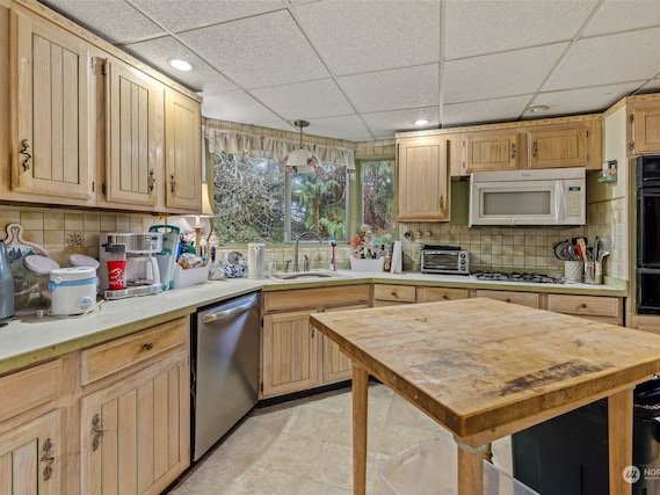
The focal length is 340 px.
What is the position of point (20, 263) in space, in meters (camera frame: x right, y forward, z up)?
(-1.41, 1.56, -0.07)

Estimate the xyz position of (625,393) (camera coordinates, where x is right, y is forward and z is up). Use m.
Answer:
(0.94, 1.05, -0.46)

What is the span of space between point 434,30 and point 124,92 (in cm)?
161

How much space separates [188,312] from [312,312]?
1055mm

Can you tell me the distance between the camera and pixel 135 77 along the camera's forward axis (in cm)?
186

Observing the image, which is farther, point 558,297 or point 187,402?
point 558,297

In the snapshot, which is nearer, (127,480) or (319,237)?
(127,480)

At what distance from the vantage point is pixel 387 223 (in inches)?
140

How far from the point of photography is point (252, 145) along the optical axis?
304 cm

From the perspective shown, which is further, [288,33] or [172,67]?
[172,67]

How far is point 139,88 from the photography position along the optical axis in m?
1.89

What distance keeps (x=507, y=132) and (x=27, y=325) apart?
3.30m

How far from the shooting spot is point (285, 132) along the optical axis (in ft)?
10.6

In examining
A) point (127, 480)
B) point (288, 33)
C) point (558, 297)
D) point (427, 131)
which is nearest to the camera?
point (127, 480)

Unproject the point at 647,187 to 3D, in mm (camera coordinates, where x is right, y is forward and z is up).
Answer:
(2092, 2165, 397)

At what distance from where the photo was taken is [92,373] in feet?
4.07

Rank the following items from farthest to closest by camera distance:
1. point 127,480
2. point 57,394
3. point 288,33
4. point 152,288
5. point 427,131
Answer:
point 427,131, point 152,288, point 288,33, point 127,480, point 57,394

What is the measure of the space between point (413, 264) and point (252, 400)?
1936 millimetres

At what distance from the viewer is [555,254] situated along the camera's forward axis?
297cm

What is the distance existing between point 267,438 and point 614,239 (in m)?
2.82

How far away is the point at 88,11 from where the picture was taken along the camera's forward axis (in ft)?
4.98

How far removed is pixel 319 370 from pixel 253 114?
2.12 meters

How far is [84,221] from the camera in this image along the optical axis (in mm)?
1948
